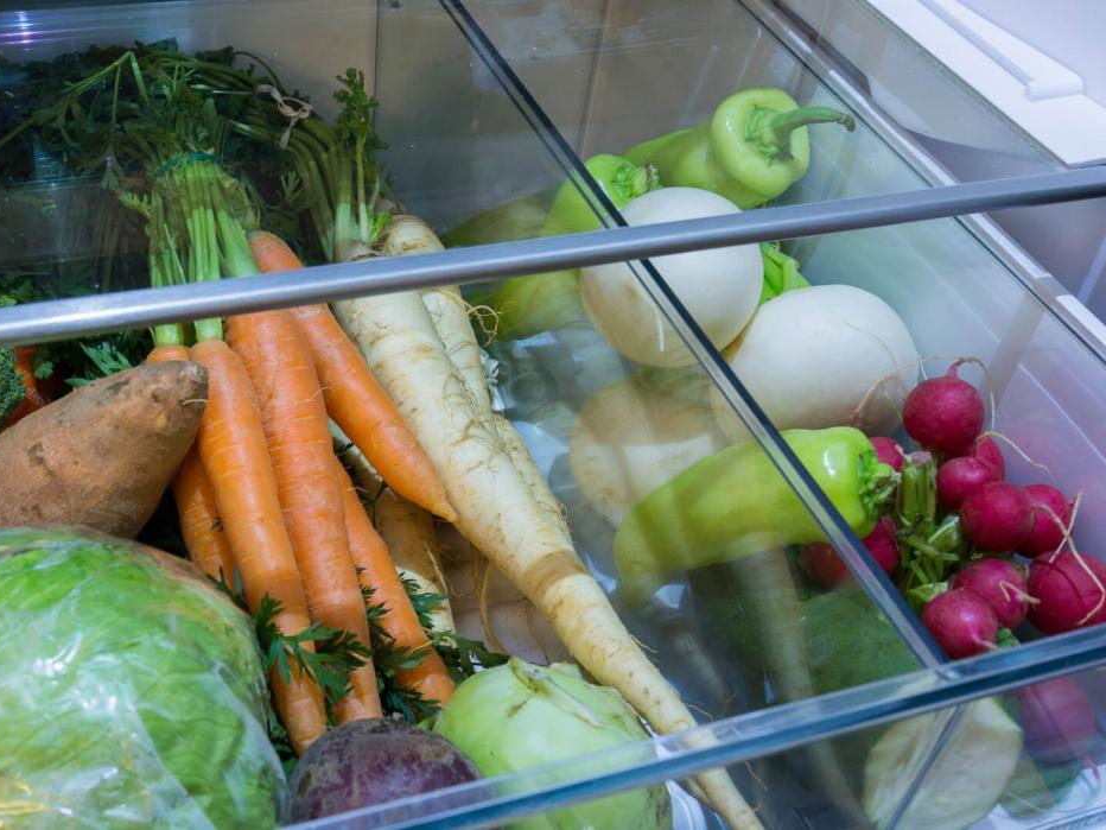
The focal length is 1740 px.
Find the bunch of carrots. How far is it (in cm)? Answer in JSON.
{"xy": [303, 493], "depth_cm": 73.7}
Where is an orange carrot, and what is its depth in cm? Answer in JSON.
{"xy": [258, 524], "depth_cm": 71.0}
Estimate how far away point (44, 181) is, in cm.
77.6
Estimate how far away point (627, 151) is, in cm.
86.6
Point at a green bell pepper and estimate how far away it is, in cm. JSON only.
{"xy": [747, 506], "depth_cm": 69.0}
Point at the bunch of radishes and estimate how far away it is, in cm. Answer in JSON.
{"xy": [999, 532], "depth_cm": 70.8}
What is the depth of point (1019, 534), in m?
0.71
